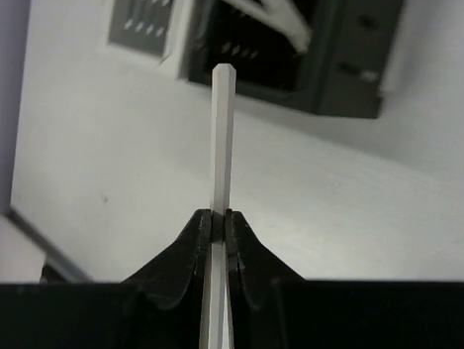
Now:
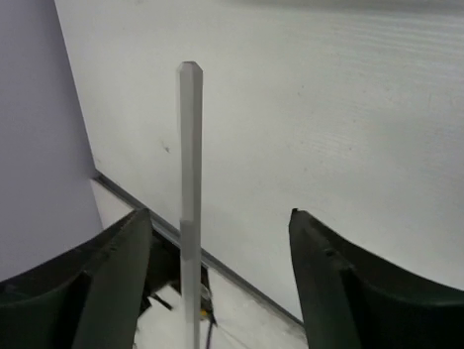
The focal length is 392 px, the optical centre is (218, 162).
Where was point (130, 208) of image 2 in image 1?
[40, 250]
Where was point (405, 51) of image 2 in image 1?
[324, 164]
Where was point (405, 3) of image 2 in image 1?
[329, 134]
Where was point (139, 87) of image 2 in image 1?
[94, 139]
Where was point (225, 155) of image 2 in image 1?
[164, 213]
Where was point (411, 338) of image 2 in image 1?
on the gripper
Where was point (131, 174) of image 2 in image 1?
[54, 216]
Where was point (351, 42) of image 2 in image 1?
[290, 149]
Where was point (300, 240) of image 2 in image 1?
on the gripper
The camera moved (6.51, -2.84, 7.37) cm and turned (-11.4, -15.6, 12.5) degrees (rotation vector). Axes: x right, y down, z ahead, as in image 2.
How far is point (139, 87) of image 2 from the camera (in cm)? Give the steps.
Same point in image 1: (94, 139)
Lens distortion: small
With the camera's turn undone = (94, 139) rotated by (11.4, 15.6, -12.5) degrees = (192, 78)
Parallax in x = 192 - 139 = 53 px
Pixels from centre = 192 - 218 = -26 px
Depth = (focal length * move right - pixels from centre * move ahead) / parallax = (392 * 6.51 - (-26) * 7.37) / 53 = (2551.92 - (-191.62)) / 53 = 2743.54 / 53 = 51.8 cm
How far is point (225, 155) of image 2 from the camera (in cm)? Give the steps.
Same point in image 1: (164, 213)
Lens distortion: small
With the camera's turn undone = (164, 213) rotated by (11.4, 15.6, -12.5) degrees = (275, 134)
Parallax in x = 275 - 225 = 50 px
Pixels from centre = 275 - 218 = 57 px
Depth = (focal length * move right - pixels from centre * move ahead) / parallax = (392 * 6.51 - 57 * 7.37) / 50 = (2551.92 - 420.09) / 50 = 2131.83 / 50 = 42.6 cm
